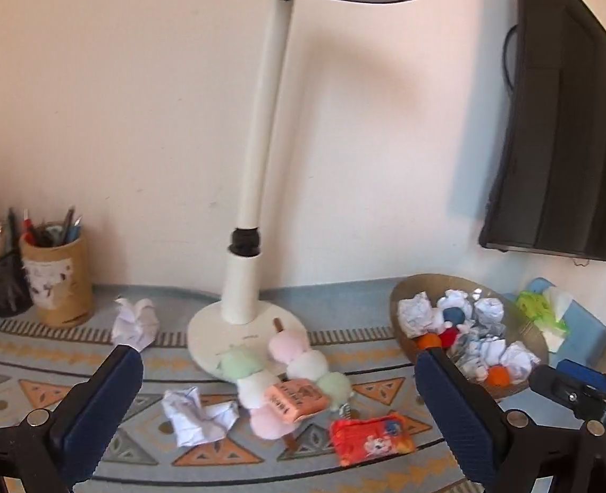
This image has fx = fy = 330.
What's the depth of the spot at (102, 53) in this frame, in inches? about 11.9 in
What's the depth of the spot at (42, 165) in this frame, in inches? about 13.1 in
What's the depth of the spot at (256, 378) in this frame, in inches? about 12.4 in
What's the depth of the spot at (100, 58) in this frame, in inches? about 12.0 in
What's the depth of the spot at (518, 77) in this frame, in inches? about 14.3 in
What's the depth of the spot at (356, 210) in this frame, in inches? about 19.2 in
